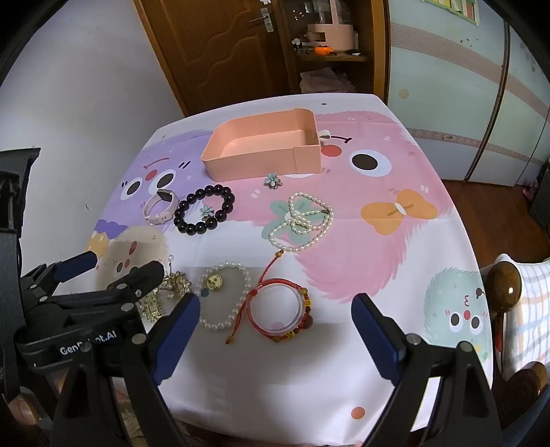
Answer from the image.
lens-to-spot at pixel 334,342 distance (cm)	17
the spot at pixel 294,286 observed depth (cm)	21
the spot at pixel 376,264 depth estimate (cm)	20
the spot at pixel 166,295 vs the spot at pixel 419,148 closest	spot at pixel 166,295
